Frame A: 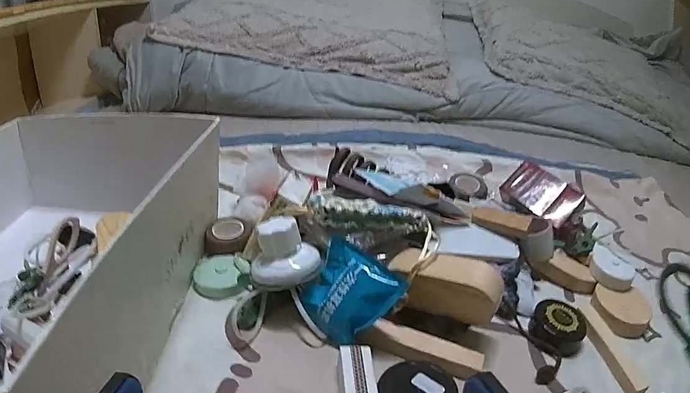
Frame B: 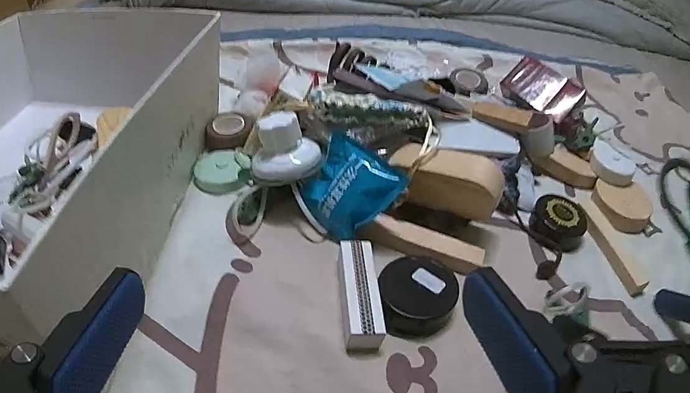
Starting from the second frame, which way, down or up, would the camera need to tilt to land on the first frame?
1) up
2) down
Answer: 1
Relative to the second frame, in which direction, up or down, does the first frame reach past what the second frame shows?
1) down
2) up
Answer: 2
